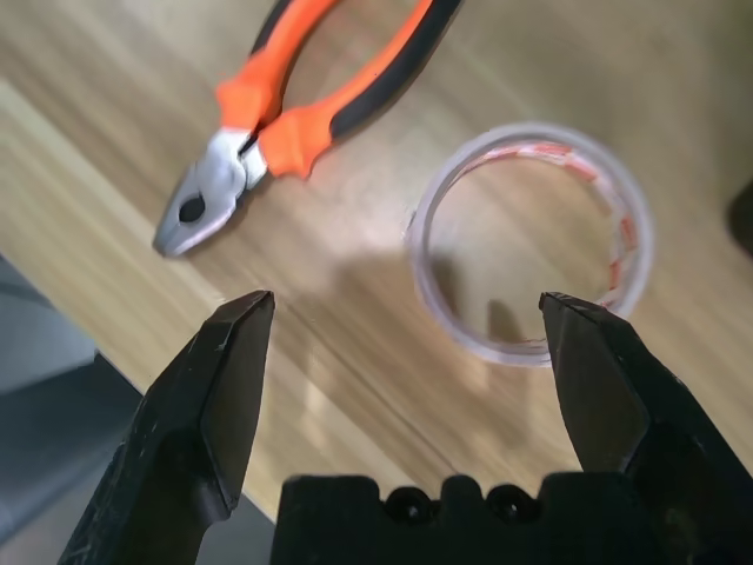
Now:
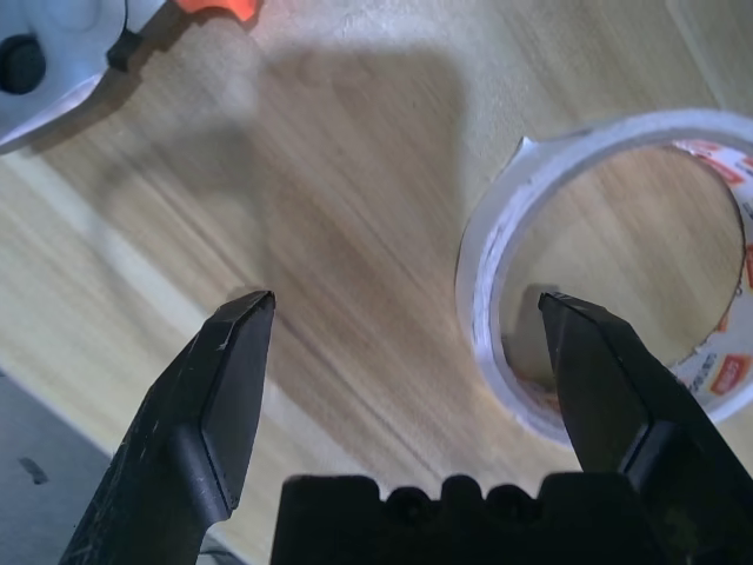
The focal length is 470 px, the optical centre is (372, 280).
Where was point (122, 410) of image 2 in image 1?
hidden
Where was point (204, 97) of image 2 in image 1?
[283, 217]
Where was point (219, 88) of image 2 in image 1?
[292, 212]
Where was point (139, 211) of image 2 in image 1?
[245, 286]
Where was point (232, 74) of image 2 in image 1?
[299, 203]
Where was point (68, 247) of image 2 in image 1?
[202, 312]
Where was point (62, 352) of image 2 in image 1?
hidden
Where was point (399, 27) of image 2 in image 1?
[392, 169]
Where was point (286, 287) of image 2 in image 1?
[335, 329]
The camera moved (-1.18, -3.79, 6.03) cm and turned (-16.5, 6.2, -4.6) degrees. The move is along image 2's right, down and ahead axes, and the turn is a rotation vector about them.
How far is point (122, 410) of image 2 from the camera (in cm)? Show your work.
In image 1: hidden, so can't triangulate
Depth by eye ≈ 12.9 cm
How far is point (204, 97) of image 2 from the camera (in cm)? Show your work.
In image 1: (283, 217)
Lens distortion: small
Without the rotation = (283, 217) rotated by (16.5, -6.2, 4.6) degrees = (230, 55)
Parallax in y = 55 - 97 = -42 px
Pixels from centre = 55 - 280 = -225 px
Depth = (focal length × move down - pixels from centre × move ahead) / parallax = (470 × (-3.79) - (-225) × 6.03) / (-42) = (-1781.3 - (-1356.75)) / (-42) = -424.55 / (-42) = 10.1 cm
